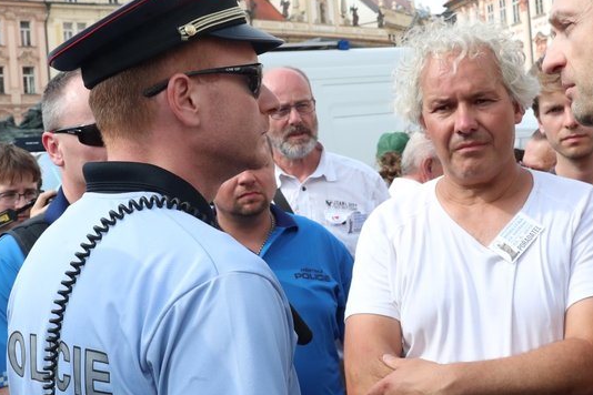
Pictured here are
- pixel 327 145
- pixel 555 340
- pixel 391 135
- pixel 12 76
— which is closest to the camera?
pixel 555 340

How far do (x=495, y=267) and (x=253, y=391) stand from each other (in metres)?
1.42

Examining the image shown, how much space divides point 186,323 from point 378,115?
29.3 feet

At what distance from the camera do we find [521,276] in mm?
2765

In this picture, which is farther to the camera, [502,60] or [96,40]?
[502,60]

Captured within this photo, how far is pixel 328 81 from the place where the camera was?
10.2m

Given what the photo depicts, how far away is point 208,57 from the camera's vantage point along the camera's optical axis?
193 centimetres

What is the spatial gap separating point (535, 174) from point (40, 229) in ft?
5.87

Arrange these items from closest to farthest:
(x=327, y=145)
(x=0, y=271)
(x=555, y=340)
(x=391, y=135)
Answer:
(x=555, y=340) < (x=0, y=271) < (x=391, y=135) < (x=327, y=145)

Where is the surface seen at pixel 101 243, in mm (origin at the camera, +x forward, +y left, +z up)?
(1758, 345, -81)

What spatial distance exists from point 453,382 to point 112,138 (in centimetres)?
117

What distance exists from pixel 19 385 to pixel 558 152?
292 centimetres

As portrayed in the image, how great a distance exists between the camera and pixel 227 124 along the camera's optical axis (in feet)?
6.30

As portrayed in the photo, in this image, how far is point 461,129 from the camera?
9.75 feet

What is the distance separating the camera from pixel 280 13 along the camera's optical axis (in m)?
74.8

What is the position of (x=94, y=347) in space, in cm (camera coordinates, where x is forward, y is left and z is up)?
(168, 34, -25)

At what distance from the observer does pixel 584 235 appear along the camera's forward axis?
2794 millimetres

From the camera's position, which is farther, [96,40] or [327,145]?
[327,145]

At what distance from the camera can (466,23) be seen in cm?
323

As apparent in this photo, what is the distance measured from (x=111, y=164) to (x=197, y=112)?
0.62ft

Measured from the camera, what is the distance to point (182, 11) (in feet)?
6.30

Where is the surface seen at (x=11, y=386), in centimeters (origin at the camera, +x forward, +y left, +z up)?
(203, 58, -38)
